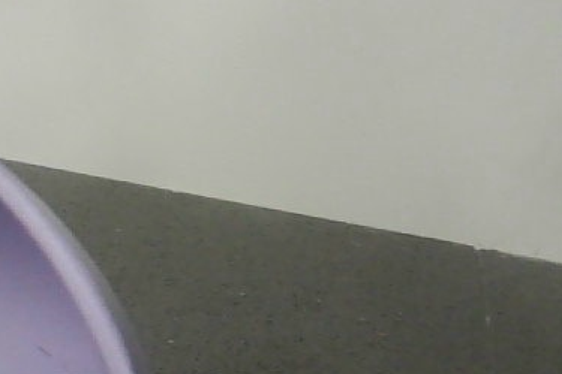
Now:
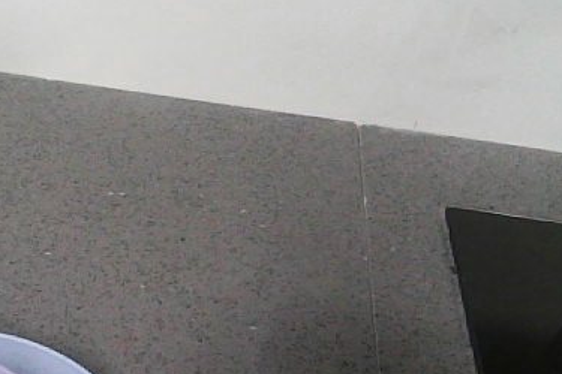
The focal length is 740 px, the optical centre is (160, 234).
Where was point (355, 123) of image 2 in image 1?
[474, 246]
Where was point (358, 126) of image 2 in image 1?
[477, 249]
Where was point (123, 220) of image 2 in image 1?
[243, 318]
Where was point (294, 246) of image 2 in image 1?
[415, 355]
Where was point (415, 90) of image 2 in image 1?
[536, 217]
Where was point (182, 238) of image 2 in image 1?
[301, 339]
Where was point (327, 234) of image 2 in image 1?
[449, 347]
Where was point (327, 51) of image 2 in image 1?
[446, 175]
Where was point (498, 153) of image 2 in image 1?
out of view
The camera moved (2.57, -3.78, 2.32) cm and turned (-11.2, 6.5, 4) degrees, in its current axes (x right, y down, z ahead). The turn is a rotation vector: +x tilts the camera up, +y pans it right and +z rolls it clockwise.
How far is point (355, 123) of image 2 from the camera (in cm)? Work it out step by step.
In image 1: (474, 246)
Lens distortion: small
With the camera's turn undone = (474, 246) rotated by (11.2, -6.5, -4) degrees = (379, 84)
Shift in y = 84 − 123 = -39 px
Pixels from centre = 84 − 234 = -150 px
Depth = (focal length × move down − pixels from centre × move ahead) / shift = (740 × (-3.78) − (-150) × 2.32) / (-39) = (-2797.2 − (-348)) / (-39) = -2449.2 / (-39) = 62.8 cm
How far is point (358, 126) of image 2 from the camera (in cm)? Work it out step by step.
In image 1: (477, 249)
Lens distortion: small
With the camera's turn undone = (477, 249) rotated by (11.2, -6.5, -4) degrees = (382, 86)
Shift in y = 86 − 126 = -40 px
Pixels from centre = 86 − 234 = -148 px
Depth = (focal length × move down − pixels from centre × move ahead) / shift = (740 × (-3.78) − (-148) × 2.32) / (-40) = (-2797.2 − (-343.36)) / (-40) = -2453.84 / (-40) = 61.3 cm
